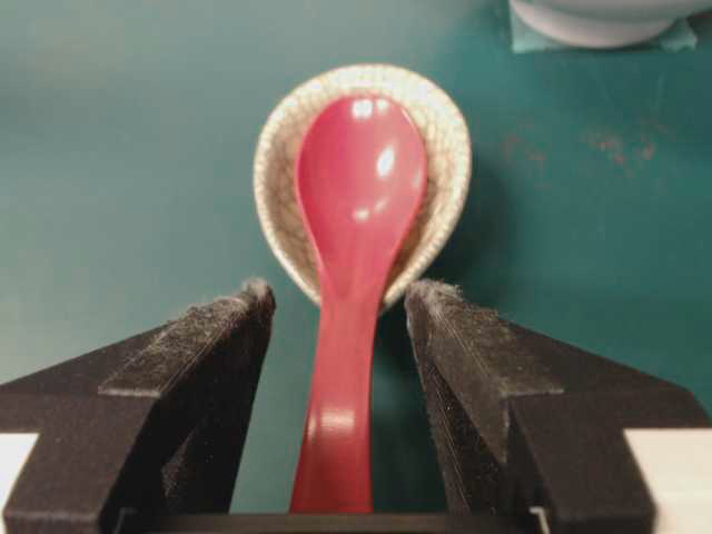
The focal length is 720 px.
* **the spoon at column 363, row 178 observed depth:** 213 mm
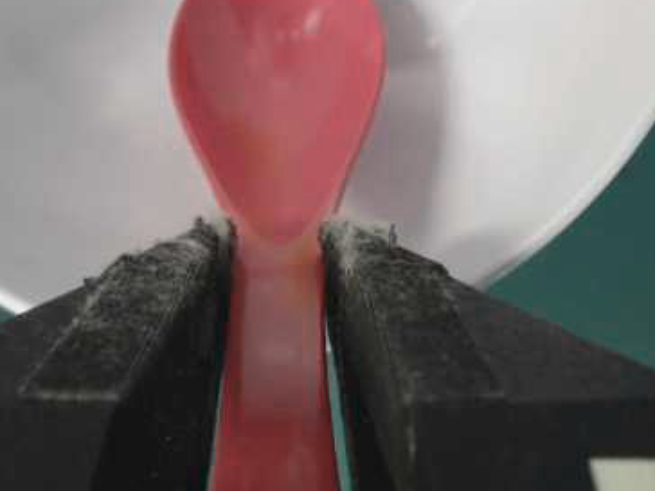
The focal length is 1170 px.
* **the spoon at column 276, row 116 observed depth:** 186 mm
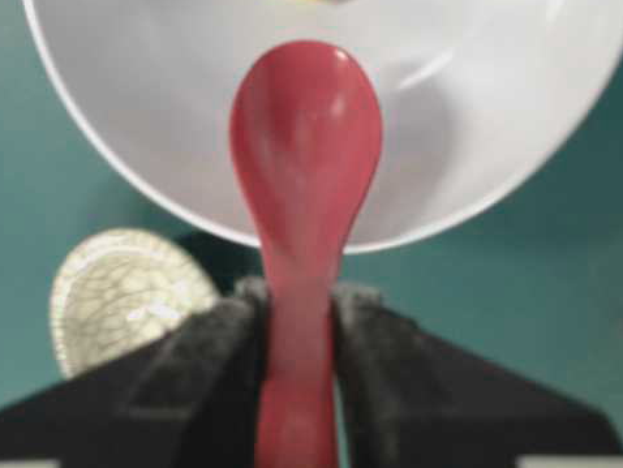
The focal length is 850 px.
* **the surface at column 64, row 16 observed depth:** 214 mm
